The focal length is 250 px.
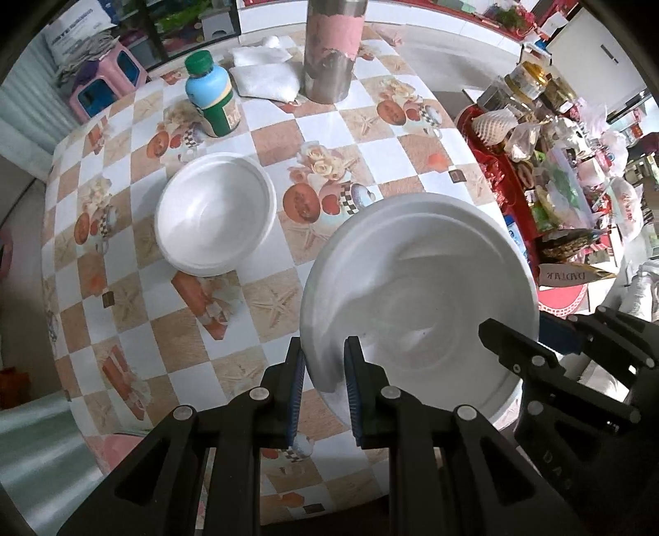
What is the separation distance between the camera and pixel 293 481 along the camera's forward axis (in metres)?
0.238

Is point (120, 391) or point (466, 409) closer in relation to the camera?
point (466, 409)

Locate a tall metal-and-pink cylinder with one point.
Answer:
(331,45)

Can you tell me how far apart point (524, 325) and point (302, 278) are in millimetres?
209

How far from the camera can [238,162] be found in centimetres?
23.1

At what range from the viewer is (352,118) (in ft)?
0.968

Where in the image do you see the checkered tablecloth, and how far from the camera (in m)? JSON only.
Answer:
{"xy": [370, 136], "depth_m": 0.293}

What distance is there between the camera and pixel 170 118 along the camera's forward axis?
27.4cm

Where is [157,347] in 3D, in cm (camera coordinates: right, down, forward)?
(-19.3, 7.7, 24.3)

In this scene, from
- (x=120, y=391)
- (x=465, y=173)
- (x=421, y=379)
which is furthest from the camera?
(x=465, y=173)

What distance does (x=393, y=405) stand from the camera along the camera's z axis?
0.072 m

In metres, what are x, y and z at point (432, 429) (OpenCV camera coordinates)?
(0.034, 0.046, 0.064)

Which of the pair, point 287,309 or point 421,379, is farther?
point 287,309

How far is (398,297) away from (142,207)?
1.050 ft

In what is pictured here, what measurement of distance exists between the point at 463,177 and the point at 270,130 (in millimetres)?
268

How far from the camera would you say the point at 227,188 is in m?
0.258

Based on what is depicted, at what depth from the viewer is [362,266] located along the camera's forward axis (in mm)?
141

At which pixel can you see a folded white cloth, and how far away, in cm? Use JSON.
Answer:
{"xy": [263, 78], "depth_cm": 26.0}

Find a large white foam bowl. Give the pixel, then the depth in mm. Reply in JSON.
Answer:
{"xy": [419, 288], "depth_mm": 156}

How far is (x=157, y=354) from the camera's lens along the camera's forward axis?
9.51 inches

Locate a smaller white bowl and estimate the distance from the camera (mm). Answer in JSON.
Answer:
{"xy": [216, 212], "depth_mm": 263}

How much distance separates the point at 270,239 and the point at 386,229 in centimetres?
16.3
